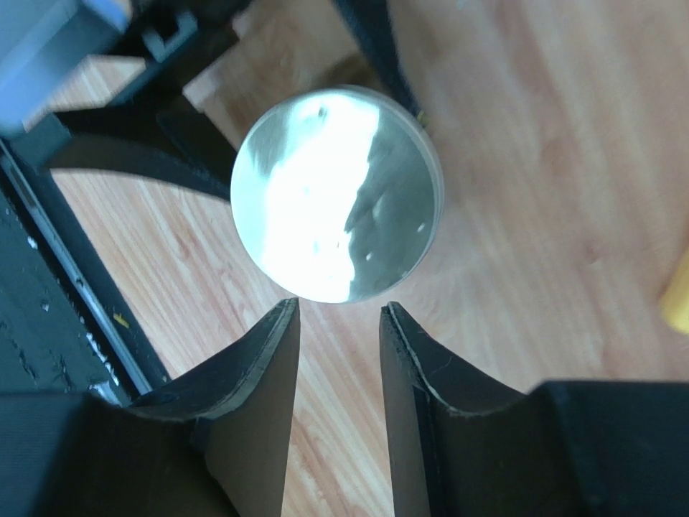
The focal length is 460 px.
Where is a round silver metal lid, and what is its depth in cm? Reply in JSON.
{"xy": [336, 187], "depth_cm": 17.4}
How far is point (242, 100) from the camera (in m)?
0.24
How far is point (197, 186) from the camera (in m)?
0.20
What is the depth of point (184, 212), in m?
0.27
